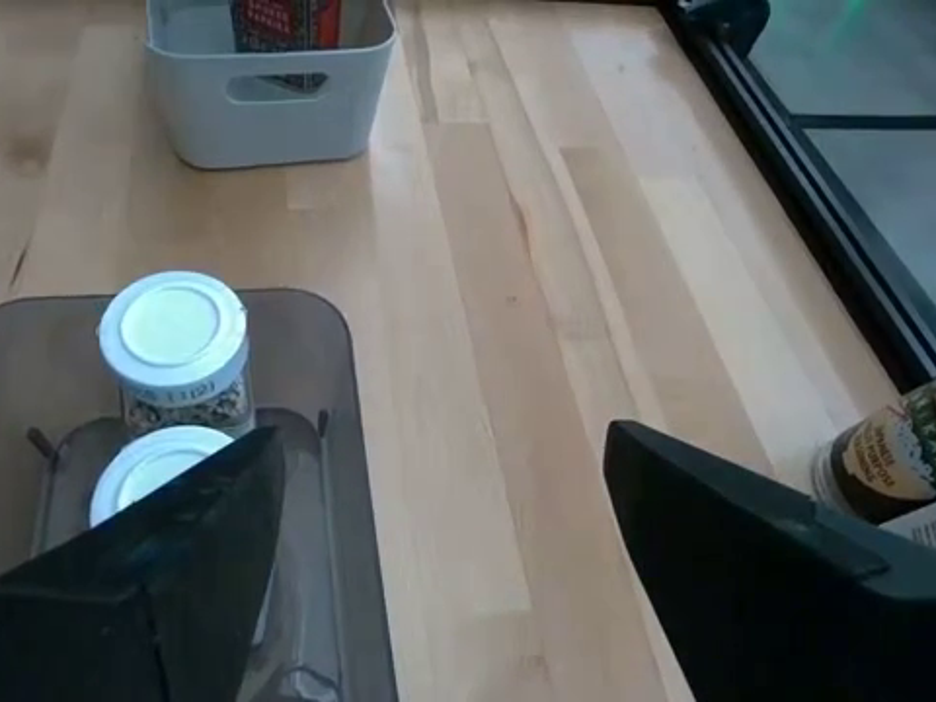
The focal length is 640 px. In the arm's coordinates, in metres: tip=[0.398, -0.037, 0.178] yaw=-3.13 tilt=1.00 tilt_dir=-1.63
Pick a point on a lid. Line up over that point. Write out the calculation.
Lid: at (170, 449)
Where the gripper would land: (359, 658)
Error right in the picture ≈ -0.062 m
Error up in the picture ≈ 0.032 m
Picture right, in the arm's axes = (cos(yaw), sin(yaw)) = (cos(-3.13), sin(-3.13)) = (-1.000, -0.012)
Picture up, in the arm's axes = (-sin(yaw), cos(yaw)) = (0.012, -1.000)
Move = error right × picture right + error up × picture up = -0.062 × (-1.000, -0.012) + 0.032 × (0.012, -1.000) = (0.062, -0.031) m
New position = tip + move = (0.398, -0.037) + (0.062, -0.031) = (0.460, -0.068) m
Length of the move = √(0.062² + (-0.031)²) = 0.069 m
Lined up already (within 0.02 m)? 0.069 ≥ 0.02, so no
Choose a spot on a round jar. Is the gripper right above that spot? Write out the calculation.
Round jar: at (174, 344)
Where the gripper would land: (359, 658)
Error right in the picture ≈ -0.066 m
Error up in the picture ≈ 0.066 m
Picture right, in the arm's axes = (cos(yaw), sin(yaw)) = (cos(-3.13), sin(-3.13)) = (-1.000, -0.012)
Picture up, in the arm's axes = (-sin(yaw), cos(yaw)) = (0.012, -1.000)
Move = error right × picture right + error up × picture up = -0.066 × (-1.000, -0.012) + 0.066 × (0.012, -1.000) = (0.067, -0.065) m
New position = tip + move = (0.398, -0.037) + (0.067, -0.065) = (0.465, -0.102) m
Length of the move = √(0.067² + (-0.065)²) = 0.093 m
Lined up (within 0.02 m)? 0.093 ≥ 0.02, so no
